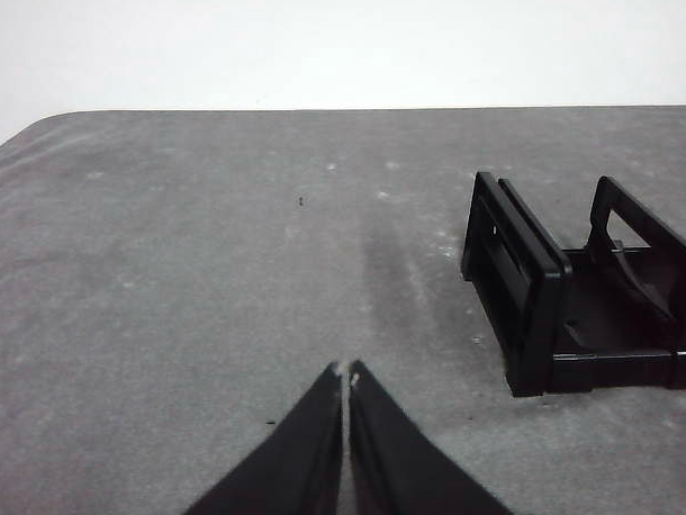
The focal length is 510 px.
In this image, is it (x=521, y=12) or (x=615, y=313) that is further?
(x=521, y=12)

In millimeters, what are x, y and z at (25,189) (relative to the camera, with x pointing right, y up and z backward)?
(-302, 65, -490)

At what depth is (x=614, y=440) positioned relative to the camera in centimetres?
24.6

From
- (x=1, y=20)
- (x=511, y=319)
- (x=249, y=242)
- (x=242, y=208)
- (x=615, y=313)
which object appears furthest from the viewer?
(x=1, y=20)

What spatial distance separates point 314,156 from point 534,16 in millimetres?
347

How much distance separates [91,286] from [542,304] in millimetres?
291

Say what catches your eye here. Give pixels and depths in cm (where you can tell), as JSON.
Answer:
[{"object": "rack", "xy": [572, 296]}, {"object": "grey table", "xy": [201, 267], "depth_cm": 37.5}]

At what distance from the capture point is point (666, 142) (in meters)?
0.587

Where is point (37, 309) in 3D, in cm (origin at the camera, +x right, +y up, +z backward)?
(-19.8, -3.4, -33.5)

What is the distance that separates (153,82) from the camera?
679 mm

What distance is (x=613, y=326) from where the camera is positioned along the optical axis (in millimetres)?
310

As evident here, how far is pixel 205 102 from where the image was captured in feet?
2.277

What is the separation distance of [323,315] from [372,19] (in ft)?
1.527

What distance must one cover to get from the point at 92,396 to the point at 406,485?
0.247 m

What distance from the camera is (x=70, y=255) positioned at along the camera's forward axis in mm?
390

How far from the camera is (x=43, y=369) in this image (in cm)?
28.9

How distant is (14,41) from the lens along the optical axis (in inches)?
25.49

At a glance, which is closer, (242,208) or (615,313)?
(615,313)
